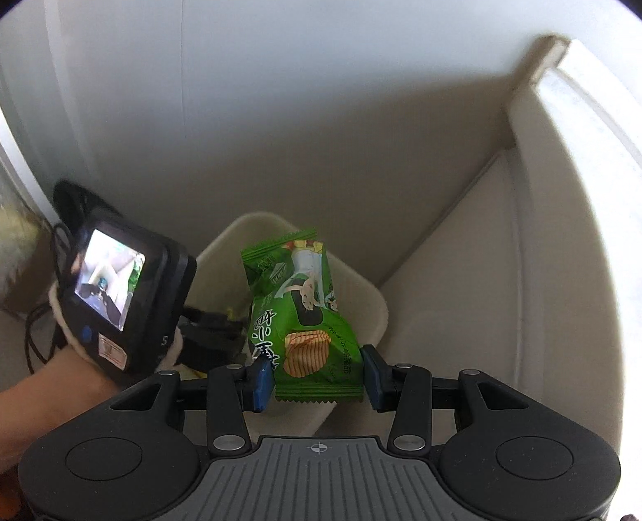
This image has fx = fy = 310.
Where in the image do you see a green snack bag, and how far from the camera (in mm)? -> (303, 324), 125 millimeters
